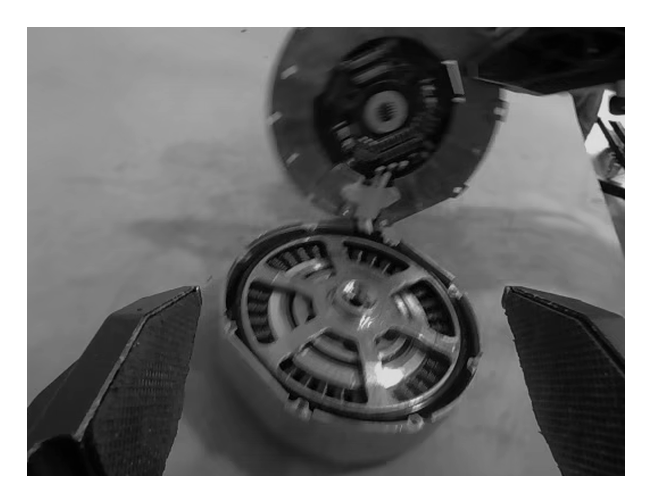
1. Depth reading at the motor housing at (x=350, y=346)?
Approx. 14.3 cm.
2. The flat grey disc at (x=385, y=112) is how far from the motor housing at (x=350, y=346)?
Approx. 9.2 cm.
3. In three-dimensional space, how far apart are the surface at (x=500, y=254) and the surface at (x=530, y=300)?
Approx. 16.3 cm.
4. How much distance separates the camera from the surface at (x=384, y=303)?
Approx. 15.7 cm.
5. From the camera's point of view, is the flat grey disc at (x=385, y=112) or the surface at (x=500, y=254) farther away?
The surface at (x=500, y=254).
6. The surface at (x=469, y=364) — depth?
Approx. 14.5 cm.
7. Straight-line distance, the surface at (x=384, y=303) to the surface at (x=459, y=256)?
Approx. 9.6 cm.
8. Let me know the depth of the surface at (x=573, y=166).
Approx. 36.8 cm.
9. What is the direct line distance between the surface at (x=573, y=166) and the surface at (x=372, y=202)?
Approx. 26.1 cm.
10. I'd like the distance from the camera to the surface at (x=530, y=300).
Approx. 9.4 cm.
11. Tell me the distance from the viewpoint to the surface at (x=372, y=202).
Approx. 18.8 cm.
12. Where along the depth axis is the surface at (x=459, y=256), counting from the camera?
Approx. 23.8 cm.
